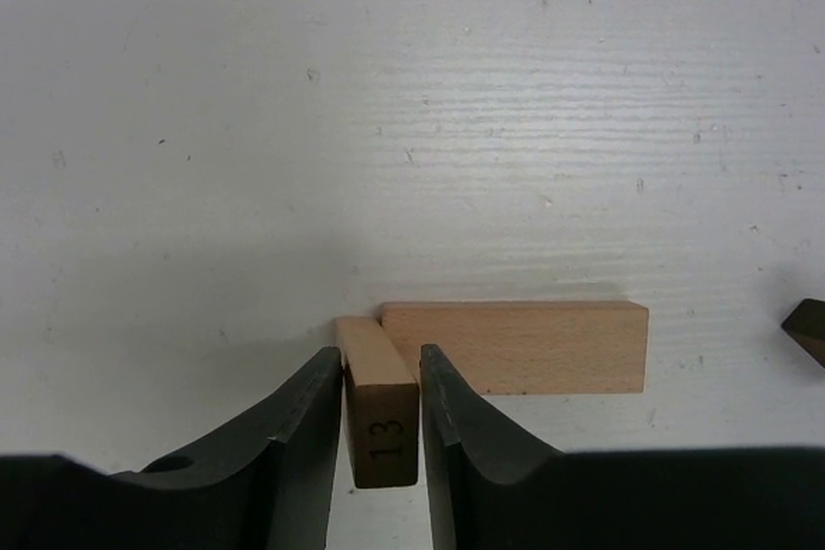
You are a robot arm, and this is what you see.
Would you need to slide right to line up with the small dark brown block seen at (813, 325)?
Yes.
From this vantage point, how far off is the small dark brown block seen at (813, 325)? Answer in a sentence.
The range from the camera to the small dark brown block seen at (813, 325) is 191 mm.
